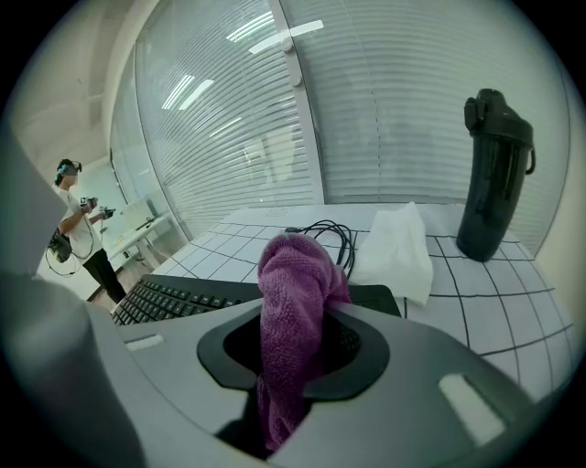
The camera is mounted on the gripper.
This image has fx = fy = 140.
the spot at pixel column 197, row 201 minus the spot at pixel column 217, row 229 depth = 0.291 m
the spot at pixel column 266, row 290 camera distance = 0.070 m
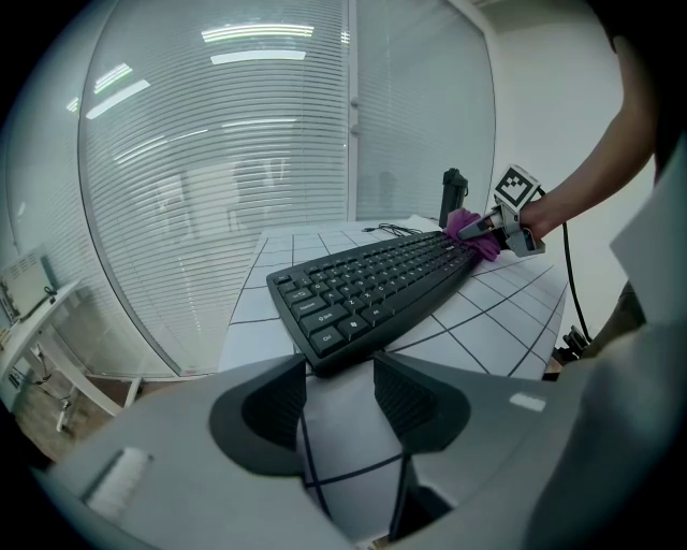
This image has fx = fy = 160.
the spot at pixel column 351, row 169 minus the spot at pixel column 420, row 372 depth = 0.458 m
the spot at pixel column 303, row 295 camera distance = 0.153 m
